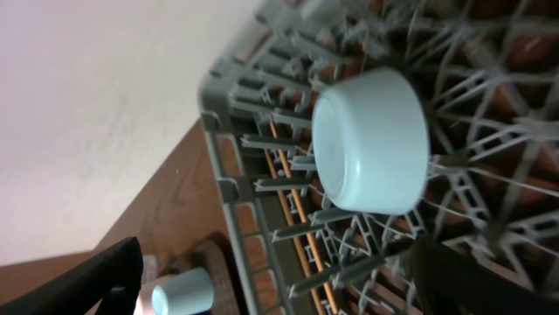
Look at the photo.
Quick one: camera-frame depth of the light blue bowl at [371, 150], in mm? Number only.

183

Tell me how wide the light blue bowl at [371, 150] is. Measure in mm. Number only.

91

